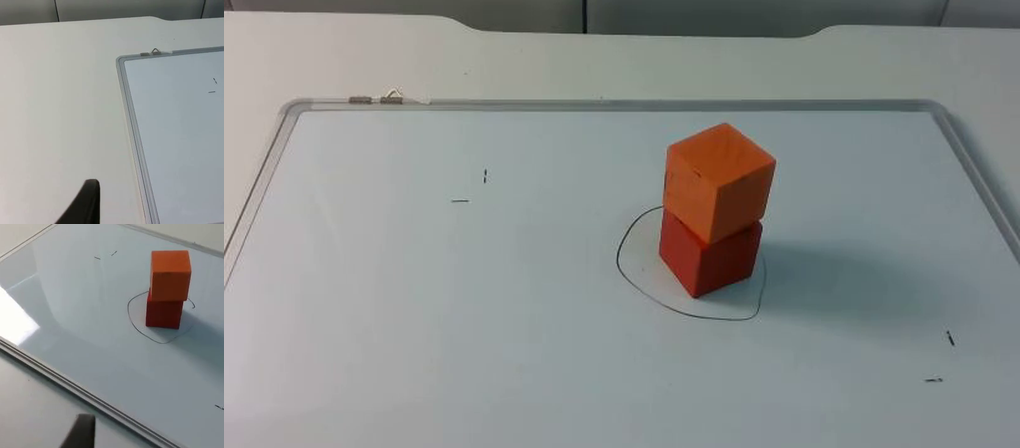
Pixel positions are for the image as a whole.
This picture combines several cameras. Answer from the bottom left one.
**Does the orange cube located at x=170, y=275 measure less than 70 millimetres from side to side? Format: JSON**
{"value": true}

**Range to the red cube located at x=164, y=311? (in millimetres) Format: JSON**
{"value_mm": 509}

**Distance from camera: which is greater, the whiteboard located at x=58, y=322 or the orange cube located at x=170, y=275? Format: JSON**
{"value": "whiteboard"}

**Tell me how far it is between the orange cube located at x=170, y=275 and the whiteboard located at x=58, y=322. (in millimetres) Format: JSON**
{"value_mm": 189}

